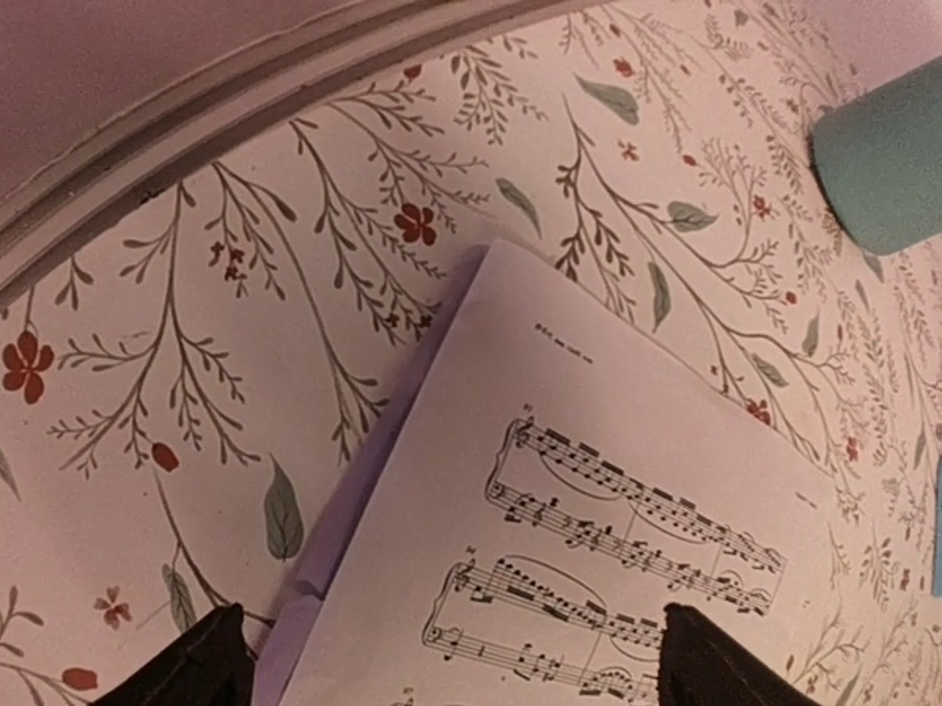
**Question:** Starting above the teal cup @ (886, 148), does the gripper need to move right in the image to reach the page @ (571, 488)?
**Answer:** no

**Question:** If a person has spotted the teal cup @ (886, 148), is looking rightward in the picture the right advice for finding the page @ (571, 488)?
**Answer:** no

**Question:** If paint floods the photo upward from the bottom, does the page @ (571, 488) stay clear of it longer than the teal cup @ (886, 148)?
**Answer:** no

